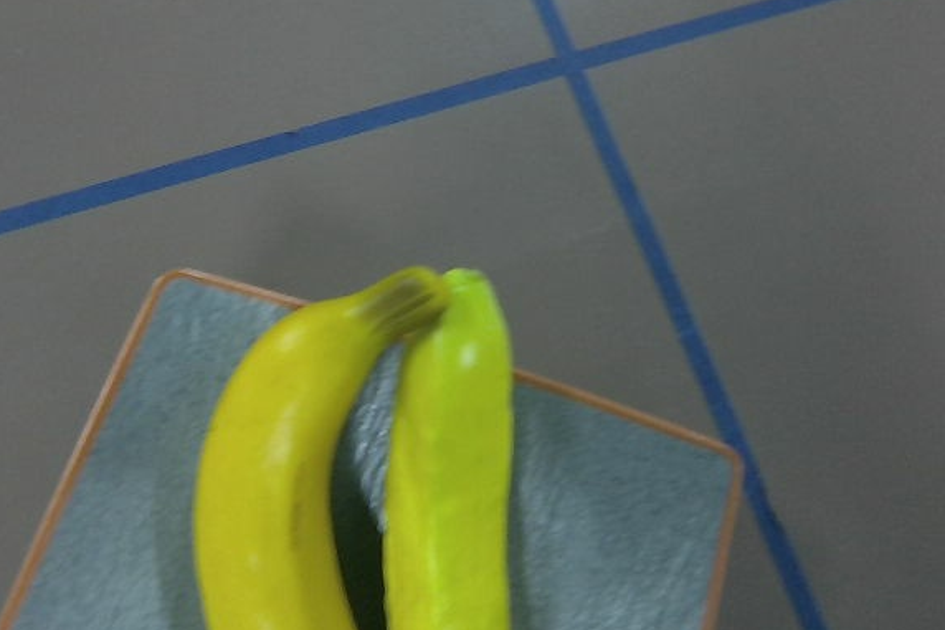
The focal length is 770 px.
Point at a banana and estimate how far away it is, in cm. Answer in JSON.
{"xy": [451, 434], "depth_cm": 23.2}
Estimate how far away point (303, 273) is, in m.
0.329
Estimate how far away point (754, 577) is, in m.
0.317
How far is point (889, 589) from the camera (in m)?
0.321
